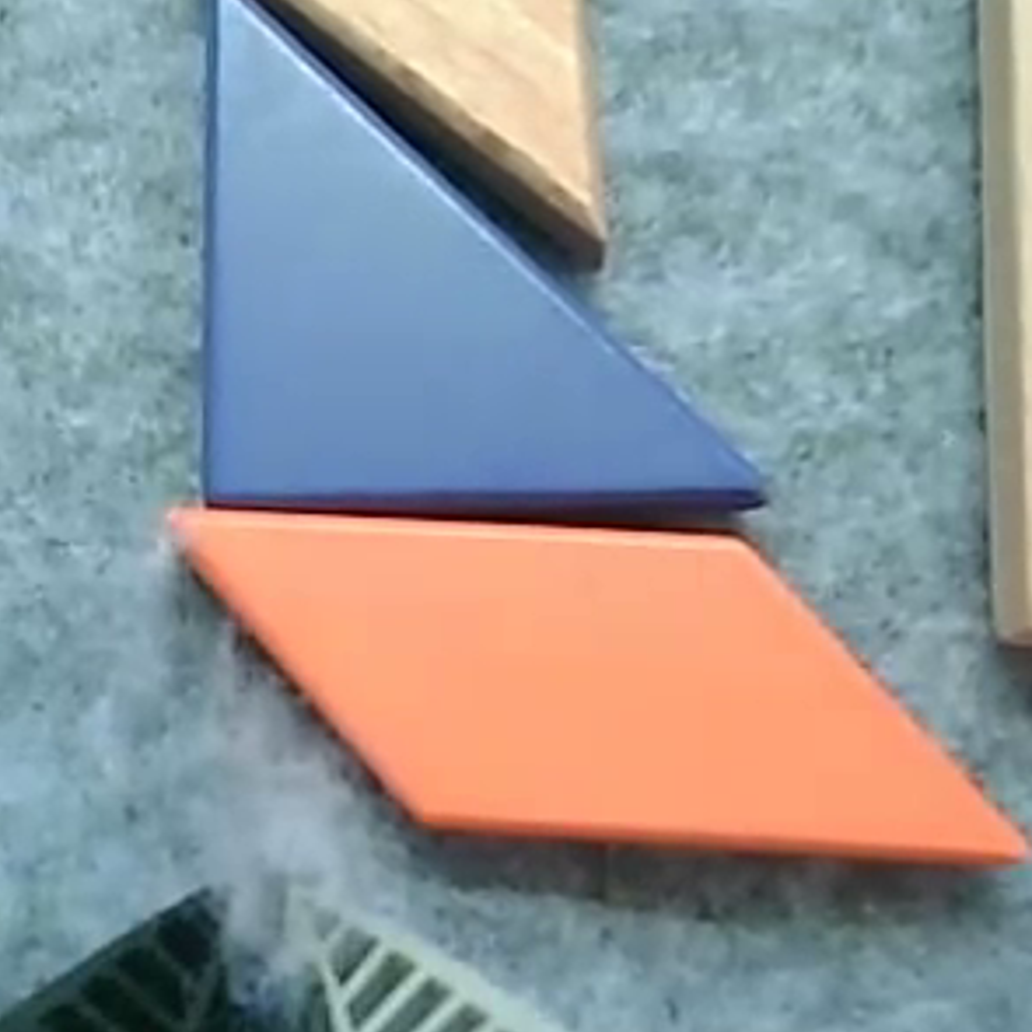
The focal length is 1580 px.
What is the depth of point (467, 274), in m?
0.130
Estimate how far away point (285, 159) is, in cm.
13.3
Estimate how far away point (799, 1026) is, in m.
0.130
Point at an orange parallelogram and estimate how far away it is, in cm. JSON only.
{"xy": [592, 687], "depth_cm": 12.5}
